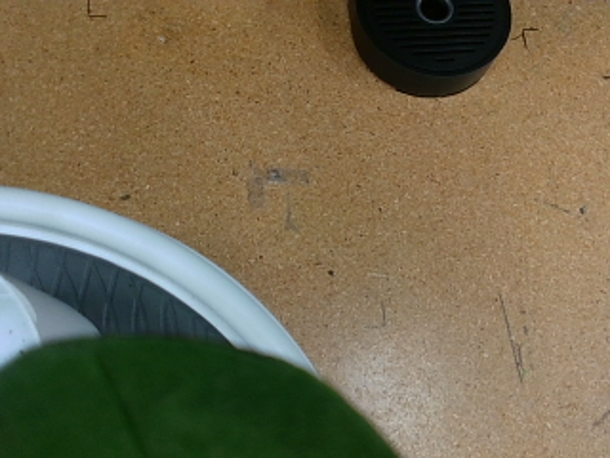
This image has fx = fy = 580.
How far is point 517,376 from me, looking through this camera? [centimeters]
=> 39.3 cm.
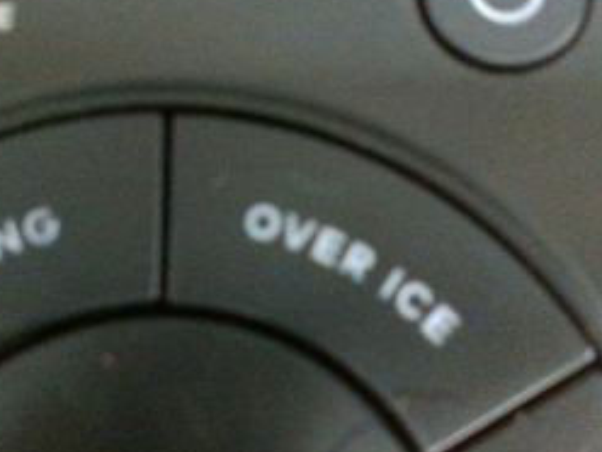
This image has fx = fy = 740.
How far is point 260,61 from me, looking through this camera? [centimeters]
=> 5.2 cm.
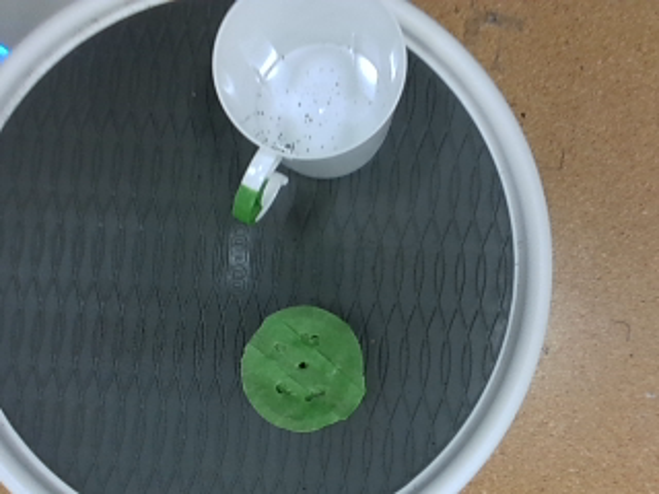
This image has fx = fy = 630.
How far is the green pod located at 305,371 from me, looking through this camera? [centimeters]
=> 27.1 cm.
